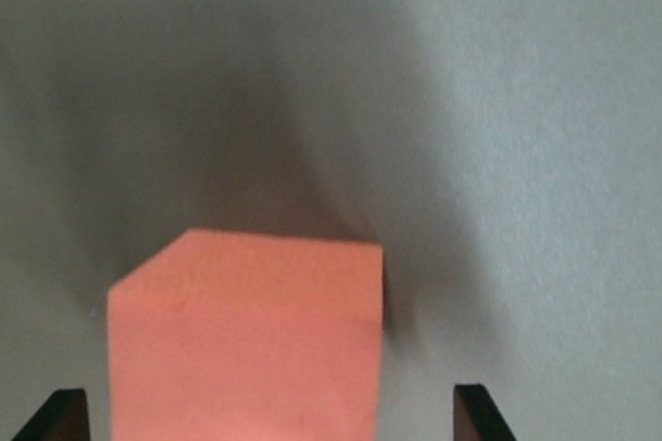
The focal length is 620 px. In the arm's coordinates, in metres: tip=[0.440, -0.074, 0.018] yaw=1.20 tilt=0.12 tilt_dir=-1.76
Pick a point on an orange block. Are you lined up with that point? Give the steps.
Orange block: at (243, 385)
Where the gripper would land: (272, 397)
Gap right in the image ≈ 0.001 m
Gap up in the image ≈ 0.020 m
Image right, in the arm's axes = (cos(yaw), sin(yaw)) = (cos(1.20), sin(1.20)) = (0.362, 0.932)
Image up, in the arm's axes = (-sin(yaw), cos(yaw)) = (-0.932, 0.362)
Move = gap right · image right + gap up · image up = 0.001 · (0.362, 0.932) + 0.020 · (-0.932, 0.362) = (-0.018, 0.008) m
Target = tip + move = (0.440, -0.074) + (-0.018, 0.008) = (0.422, -0.066) m
Distance to move = √((-0.018)² + 0.008²) = 0.01970 m
Lined up (within 0.02 m)? 0.01970 < 0.02, so yes
